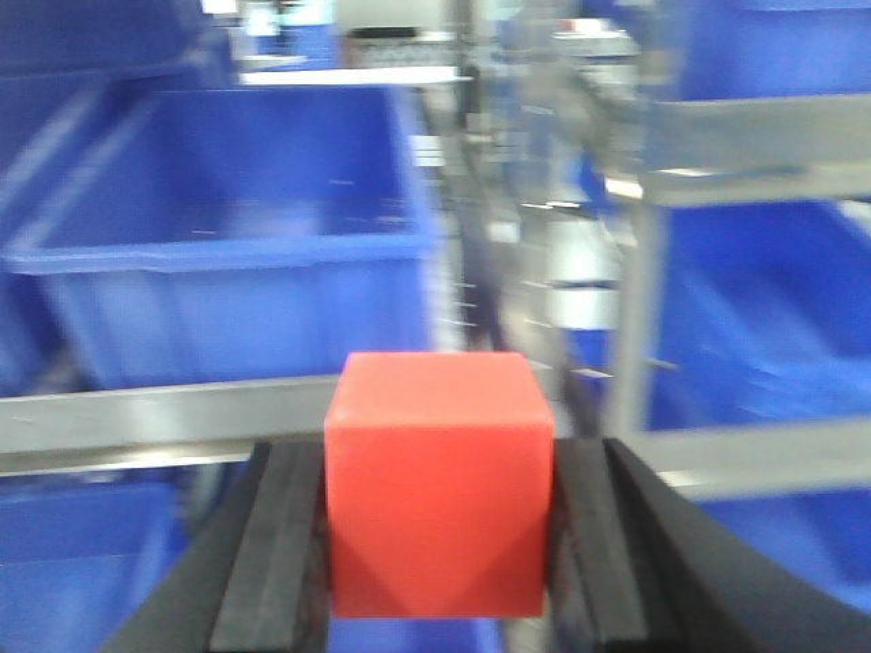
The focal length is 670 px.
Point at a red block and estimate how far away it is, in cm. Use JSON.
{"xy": [440, 438], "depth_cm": 9.8}
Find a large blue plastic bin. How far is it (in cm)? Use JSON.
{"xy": [766, 333], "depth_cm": 98.7}
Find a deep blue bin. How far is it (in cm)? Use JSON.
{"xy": [739, 48], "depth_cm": 65.3}
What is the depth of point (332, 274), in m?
0.599
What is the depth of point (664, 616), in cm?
7.8
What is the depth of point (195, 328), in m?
0.633
